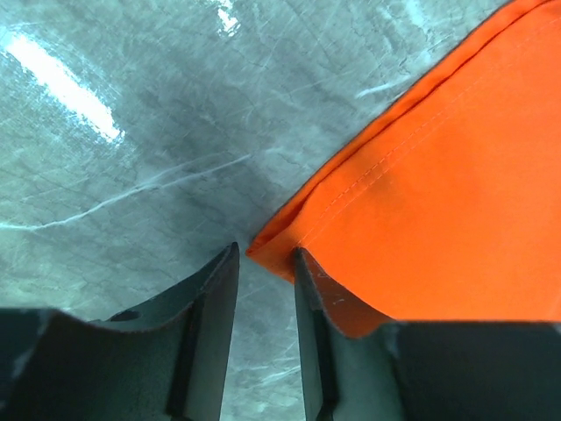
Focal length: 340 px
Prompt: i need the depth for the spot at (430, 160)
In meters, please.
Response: Around 0.157 m

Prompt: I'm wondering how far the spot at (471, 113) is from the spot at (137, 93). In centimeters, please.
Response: Around 13.9 cm

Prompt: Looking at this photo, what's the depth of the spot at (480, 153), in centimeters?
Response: Around 16.3 cm

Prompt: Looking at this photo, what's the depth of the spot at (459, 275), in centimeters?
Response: Around 19.7 cm

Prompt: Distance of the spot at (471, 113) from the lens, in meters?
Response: Around 0.152 m

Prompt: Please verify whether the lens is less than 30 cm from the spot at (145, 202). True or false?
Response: True

